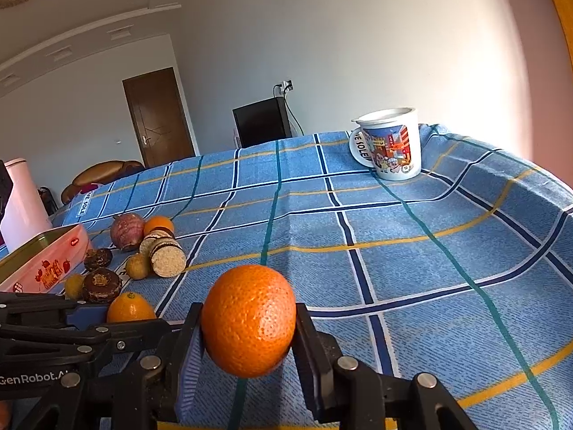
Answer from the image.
Q: Would moving the smaller orange at (130, 305) left or right bring it to the horizontal centre of the image?
A: Right
Q: Is the bigger orange at (248, 313) supposed to come closer to the camera or go farther from the camera to get to the smaller orange at (130, 305)?
A: Farther
Q: With the smaller orange at (130, 305) as the goal, is the required motion of the bigger orange at (248, 313) to the left or to the right in the image?
A: Left
Q: Check this for me: is the bigger orange at (248, 313) wider than 8 cm? Reply YES or NO.
A: NO
